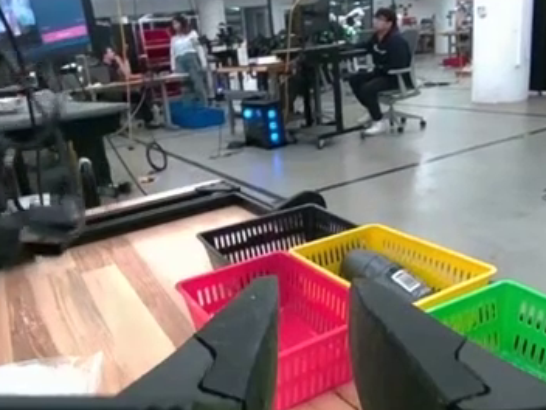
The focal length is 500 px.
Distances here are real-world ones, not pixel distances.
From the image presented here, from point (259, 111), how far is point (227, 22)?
3.250ft

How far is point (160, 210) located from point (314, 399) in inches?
19.31

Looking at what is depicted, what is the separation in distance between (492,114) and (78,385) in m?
5.589

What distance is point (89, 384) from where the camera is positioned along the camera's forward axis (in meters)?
0.385

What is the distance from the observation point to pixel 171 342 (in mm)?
458

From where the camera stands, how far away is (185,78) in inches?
192.77

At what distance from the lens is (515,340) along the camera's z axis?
1.277ft

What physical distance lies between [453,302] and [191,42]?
4.858 m

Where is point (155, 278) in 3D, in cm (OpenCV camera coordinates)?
(-13.8, 8.7, 59.2)

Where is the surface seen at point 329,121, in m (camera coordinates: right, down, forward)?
(0.597, -0.876, 5.322)

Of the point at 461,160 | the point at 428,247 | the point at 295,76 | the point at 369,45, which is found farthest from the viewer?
the point at 295,76

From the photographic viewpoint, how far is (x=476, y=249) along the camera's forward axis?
2512 millimetres

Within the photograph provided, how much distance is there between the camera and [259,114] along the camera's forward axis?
4810 millimetres

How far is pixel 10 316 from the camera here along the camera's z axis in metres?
0.537

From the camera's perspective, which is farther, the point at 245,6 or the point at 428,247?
the point at 245,6

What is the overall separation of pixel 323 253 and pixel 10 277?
41.4 centimetres

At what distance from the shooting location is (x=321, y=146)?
15.893ft

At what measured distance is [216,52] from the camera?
15.891ft

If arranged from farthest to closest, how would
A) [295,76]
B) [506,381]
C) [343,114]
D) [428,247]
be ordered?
[343,114]
[295,76]
[428,247]
[506,381]

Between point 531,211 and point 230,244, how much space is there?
2.810m

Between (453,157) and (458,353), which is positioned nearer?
(458,353)

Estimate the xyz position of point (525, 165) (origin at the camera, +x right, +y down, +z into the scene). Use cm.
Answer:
(189.6, -29.8, 378.4)
